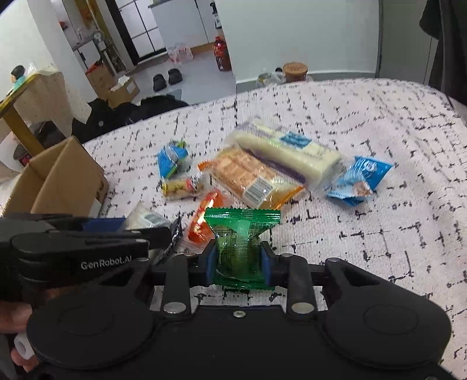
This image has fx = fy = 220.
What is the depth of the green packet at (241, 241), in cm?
14.2
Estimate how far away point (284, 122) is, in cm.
26.4
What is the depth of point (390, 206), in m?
0.168
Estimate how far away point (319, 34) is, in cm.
93.8
